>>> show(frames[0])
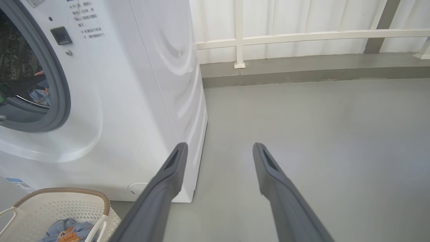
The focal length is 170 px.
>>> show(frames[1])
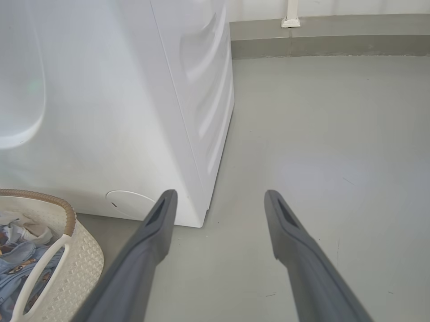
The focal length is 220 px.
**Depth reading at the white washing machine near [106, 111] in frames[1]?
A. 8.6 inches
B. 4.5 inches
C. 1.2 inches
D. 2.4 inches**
A

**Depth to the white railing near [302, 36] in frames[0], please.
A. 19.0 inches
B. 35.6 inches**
B

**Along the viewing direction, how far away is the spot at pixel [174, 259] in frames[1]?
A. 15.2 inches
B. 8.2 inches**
A

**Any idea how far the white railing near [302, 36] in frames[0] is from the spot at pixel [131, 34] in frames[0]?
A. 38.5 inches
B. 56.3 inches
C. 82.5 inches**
A

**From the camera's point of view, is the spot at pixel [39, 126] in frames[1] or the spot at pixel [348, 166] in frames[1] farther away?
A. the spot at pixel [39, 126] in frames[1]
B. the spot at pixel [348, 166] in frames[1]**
B

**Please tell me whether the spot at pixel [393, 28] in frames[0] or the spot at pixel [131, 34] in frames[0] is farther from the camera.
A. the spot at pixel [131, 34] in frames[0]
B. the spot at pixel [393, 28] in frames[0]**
B

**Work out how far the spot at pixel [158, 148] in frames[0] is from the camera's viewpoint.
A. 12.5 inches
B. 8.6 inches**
A

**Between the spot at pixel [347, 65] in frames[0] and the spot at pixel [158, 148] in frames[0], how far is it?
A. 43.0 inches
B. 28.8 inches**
A

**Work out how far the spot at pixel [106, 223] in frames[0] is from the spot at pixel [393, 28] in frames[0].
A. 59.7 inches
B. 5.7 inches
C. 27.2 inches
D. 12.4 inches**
A

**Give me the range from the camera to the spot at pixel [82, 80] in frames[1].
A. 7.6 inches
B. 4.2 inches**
A

